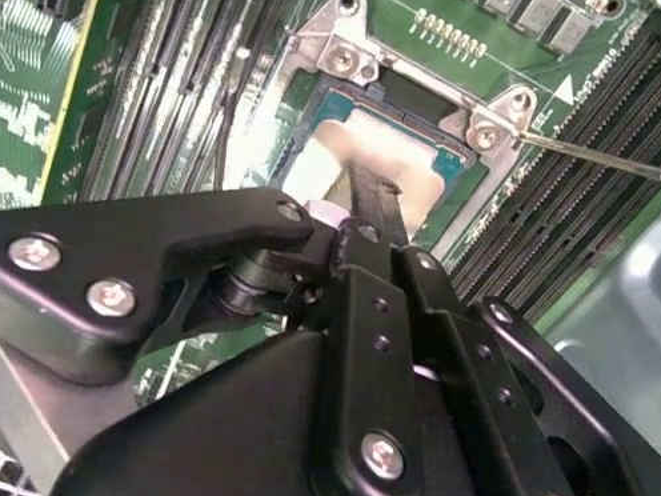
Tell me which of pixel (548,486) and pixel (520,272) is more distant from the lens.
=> pixel (520,272)
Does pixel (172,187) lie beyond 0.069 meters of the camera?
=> Yes.
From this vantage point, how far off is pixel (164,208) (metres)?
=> 0.091
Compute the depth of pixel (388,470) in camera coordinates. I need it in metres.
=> 0.062
